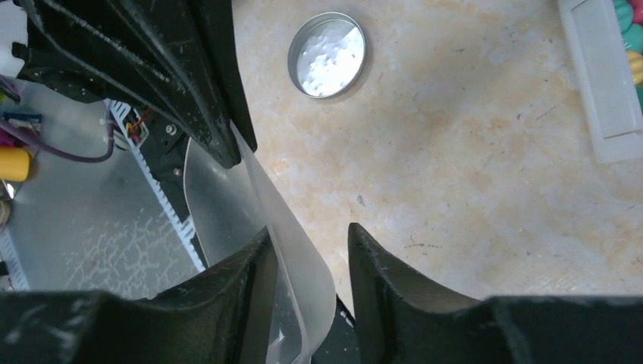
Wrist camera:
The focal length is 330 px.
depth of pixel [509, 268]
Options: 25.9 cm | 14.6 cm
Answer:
25.9 cm
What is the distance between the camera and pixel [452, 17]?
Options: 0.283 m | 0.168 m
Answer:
0.283 m
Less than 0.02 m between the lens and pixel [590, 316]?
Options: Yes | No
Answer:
No
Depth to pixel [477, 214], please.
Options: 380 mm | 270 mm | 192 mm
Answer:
270 mm
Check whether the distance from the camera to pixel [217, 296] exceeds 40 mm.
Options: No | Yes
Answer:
Yes
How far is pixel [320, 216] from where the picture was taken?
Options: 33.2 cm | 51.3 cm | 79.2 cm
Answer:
33.2 cm
